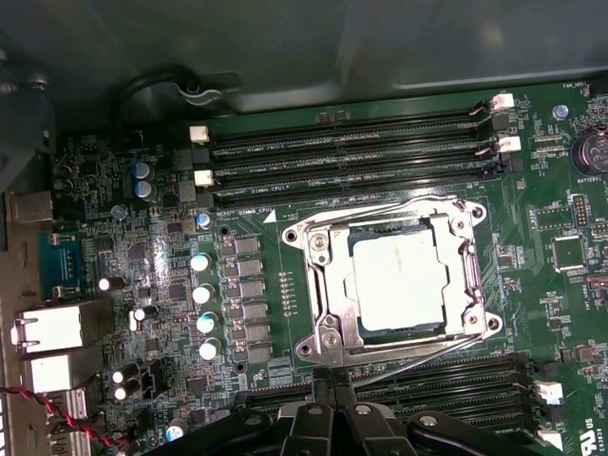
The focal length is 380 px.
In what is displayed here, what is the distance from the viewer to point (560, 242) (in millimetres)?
189

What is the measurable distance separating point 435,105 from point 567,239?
0.314ft

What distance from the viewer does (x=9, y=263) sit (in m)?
0.15

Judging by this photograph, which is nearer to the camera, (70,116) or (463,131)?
(70,116)

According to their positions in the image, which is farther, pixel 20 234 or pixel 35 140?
pixel 20 234

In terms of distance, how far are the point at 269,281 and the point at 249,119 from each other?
80 millimetres

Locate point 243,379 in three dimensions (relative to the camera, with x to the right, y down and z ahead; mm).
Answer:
(-29, 70, 179)

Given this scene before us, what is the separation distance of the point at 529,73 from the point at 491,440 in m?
0.17

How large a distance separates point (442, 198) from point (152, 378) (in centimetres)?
16.0

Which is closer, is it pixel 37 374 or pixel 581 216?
pixel 37 374

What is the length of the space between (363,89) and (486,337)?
136 millimetres

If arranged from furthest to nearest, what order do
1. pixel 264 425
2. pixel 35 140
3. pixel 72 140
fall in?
pixel 72 140 → pixel 35 140 → pixel 264 425

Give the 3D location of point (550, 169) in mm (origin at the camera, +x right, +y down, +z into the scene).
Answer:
(126, -32, 191)

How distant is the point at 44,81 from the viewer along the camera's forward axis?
0.13m

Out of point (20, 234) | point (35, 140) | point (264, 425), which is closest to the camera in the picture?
point (264, 425)

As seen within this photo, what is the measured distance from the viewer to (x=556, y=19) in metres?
0.14

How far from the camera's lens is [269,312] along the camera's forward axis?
181 mm

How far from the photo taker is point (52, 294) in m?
0.17

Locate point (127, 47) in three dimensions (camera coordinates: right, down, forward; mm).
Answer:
(-60, -63, 127)

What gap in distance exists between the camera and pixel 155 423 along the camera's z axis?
17.7 cm

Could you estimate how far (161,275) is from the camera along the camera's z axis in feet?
0.59

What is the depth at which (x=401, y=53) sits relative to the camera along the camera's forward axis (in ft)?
0.50
